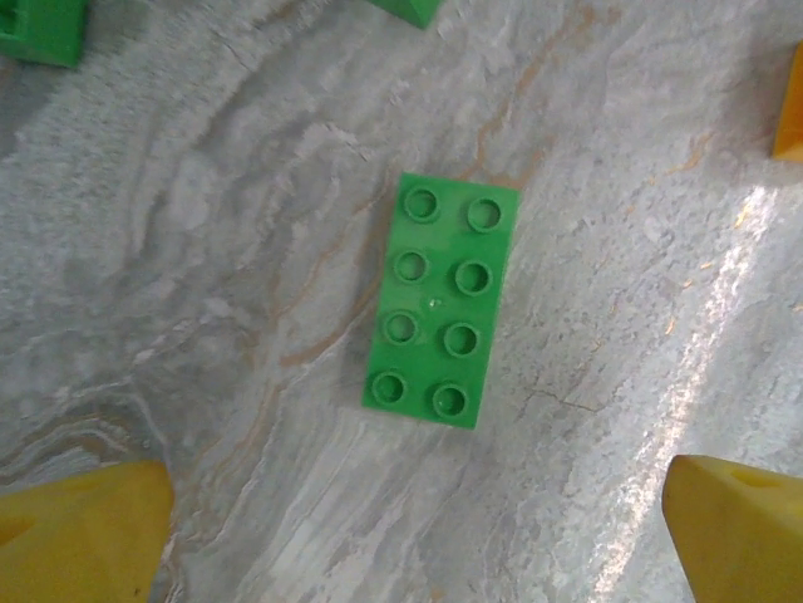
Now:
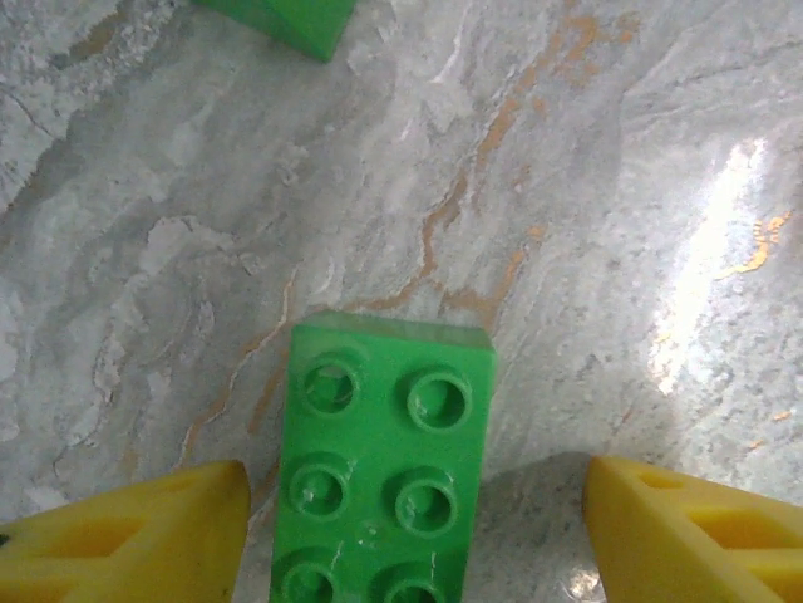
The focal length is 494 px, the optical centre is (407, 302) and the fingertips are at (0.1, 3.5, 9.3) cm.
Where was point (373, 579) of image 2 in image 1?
[437, 330]
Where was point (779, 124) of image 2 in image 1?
[707, 76]
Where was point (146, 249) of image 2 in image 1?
[300, 142]
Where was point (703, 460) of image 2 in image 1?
[653, 294]
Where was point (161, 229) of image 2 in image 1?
[311, 129]
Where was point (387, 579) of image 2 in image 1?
[446, 326]
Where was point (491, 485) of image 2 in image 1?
[512, 305]
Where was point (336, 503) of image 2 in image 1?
[420, 274]
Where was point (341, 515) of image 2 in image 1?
[423, 281]
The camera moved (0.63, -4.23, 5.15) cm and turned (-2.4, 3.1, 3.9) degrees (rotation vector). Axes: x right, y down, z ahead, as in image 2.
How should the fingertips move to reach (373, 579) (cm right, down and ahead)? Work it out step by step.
Same point in image 1: (437, 330)
Lens distortion: small
Corrected for the turn = (437, 330) rotated by (2.4, -3.1, -3.9) degrees = (411, 308)
Parallax in y = 308 - 579 = -271 px
Pixels from centre = 308 - 302 = 6 px
Depth = (focal length * move down - pixels from centre * move ahead) / parallax = (494 * (-4.23) - 6 * 5.15) / (-271) = (-2089.62 - 30.9) / (-271) = -2120.52 / (-271) = 7.8 cm
Right of the camera = (x - centre x) * depth / focal length = (373 - 407) * 7.8 / 494 = -0.5 cm
Down from the camera = (y - centre y) * depth / focal length = (579 - 302) * 7.8 / 494 = 4.4 cm
Offset = (right, down, depth) - fingertips = (-0.5, 4.4, 7.8) - (0.1, 3.5, 9.3) = (-0.6, 0.9, -1.5) cm
Between the fingers? yes
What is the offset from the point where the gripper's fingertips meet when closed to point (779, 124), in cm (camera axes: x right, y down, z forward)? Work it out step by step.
Same point in image 1: (707, 76)
Lens distortion: small
Corrected for the turn = (707, 76) rotated by (2.4, -3.1, -3.9) degrees = (661, 39)
Parallax in x = 661 - 779 = -118 px
Pixels from centre = 661 - 407 = 254 px
Depth = (focal length * move right - pixels from centre * move ahead) / parallax = (494 * 0.63 - 254 * 5.15) / (-118) = (311.22 - 1308.1) / (-118) = -996.88 / (-118) = 8.4 cm
Right of the camera = (x - centre x) * depth / focal length = (779 - 407) * 8.4 / 494 = 6.3 cm
Down from the camera = (y - centre y) * depth / focal length = (124 - 302) * 8.4 / 494 = -3.0 cm
Offset = (right, down, depth) - fingertips = (6.3, -3.0, 8.4) - (0.1, 3.5, 9.3) = (6.2, -6.5, -0.9) cm
Between the fingers? no
